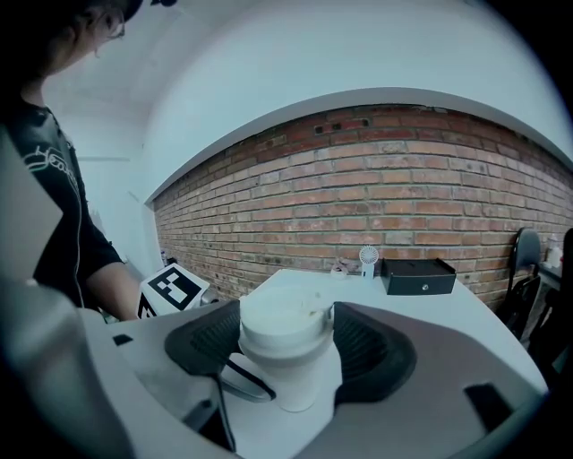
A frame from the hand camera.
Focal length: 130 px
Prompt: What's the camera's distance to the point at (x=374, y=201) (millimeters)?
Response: 446 millimeters

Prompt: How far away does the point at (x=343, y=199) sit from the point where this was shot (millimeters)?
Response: 496 millimeters

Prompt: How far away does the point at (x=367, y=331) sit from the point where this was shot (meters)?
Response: 0.054 meters

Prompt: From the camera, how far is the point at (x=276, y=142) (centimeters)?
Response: 56.9 centimeters

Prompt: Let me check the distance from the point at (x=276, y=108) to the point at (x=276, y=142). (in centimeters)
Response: 17.4 centimeters

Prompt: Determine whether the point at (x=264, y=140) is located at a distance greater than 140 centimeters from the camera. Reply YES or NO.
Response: NO

